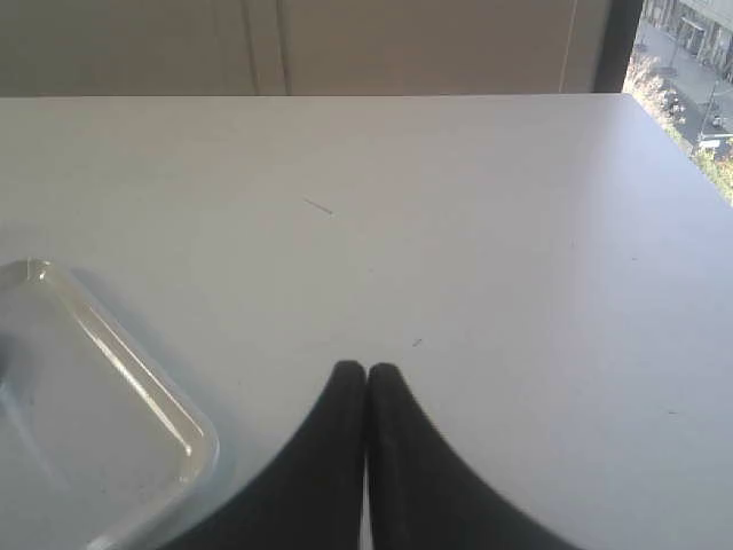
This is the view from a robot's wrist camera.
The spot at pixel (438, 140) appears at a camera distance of twenty-one inches.
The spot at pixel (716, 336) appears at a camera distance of thirteen inches.
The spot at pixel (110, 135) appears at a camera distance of twenty-three inches.
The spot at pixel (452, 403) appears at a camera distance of twelve inches.
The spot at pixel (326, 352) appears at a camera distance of thirteen inches.
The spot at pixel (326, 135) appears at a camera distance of twenty-two inches.
